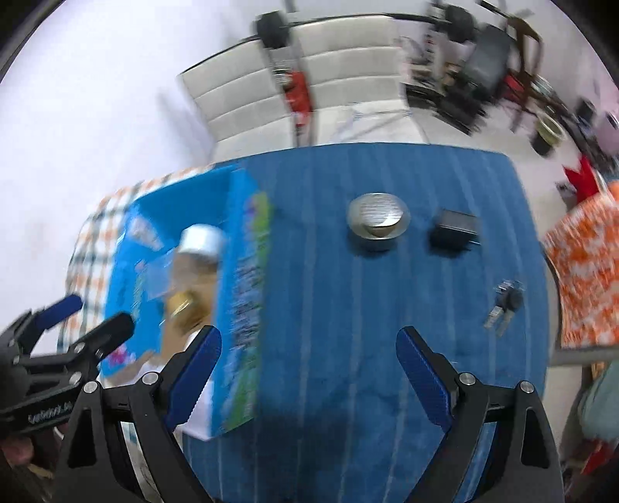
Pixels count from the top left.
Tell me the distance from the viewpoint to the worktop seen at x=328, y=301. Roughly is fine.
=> 32 centimetres
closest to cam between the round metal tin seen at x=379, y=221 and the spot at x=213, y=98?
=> the round metal tin seen at x=379, y=221
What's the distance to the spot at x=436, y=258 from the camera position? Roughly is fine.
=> 29 centimetres
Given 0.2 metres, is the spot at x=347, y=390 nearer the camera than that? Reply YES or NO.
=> NO
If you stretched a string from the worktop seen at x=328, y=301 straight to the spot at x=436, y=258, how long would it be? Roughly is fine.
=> 16 centimetres
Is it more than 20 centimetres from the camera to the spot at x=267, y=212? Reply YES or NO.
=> YES
